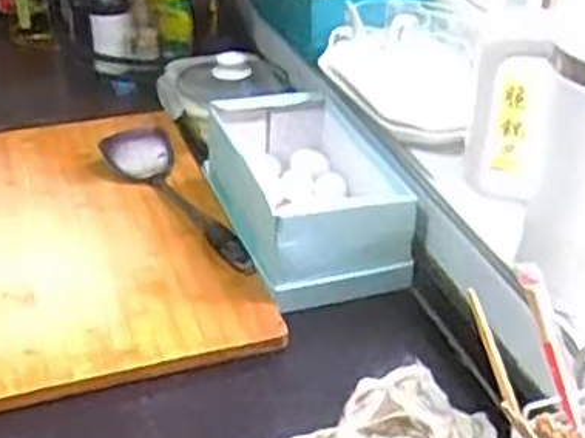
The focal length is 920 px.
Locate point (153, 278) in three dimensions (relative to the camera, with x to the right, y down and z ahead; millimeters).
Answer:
(-146, 62, 968)

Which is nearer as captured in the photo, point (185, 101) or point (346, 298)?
point (346, 298)

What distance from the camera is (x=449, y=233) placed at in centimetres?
97.1

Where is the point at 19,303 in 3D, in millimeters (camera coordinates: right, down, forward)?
(-277, 85, 932)

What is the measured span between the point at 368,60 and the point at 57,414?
23.56 inches

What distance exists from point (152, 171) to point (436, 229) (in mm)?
386

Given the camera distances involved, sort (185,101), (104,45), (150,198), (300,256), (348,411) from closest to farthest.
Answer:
(348,411) < (300,256) < (150,198) < (185,101) < (104,45)

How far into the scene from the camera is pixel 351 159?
3.792 ft

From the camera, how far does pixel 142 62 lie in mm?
1429

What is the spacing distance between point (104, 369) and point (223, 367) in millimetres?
112

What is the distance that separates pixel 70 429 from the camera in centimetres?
81.6

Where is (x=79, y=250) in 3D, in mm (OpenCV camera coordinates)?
(-232, 34, 1003)

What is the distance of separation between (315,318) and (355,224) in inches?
4.18

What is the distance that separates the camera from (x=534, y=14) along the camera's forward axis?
97.6 cm

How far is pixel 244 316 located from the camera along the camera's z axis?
0.935 metres

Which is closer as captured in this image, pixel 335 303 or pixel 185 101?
pixel 335 303

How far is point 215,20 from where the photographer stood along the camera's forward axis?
1586 mm

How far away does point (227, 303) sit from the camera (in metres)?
0.954

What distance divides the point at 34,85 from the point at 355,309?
0.827 metres

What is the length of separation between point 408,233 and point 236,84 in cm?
41.1

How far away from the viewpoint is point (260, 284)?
979 millimetres

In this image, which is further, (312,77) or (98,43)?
(98,43)

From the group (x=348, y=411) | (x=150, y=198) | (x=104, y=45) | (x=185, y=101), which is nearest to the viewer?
(x=348, y=411)
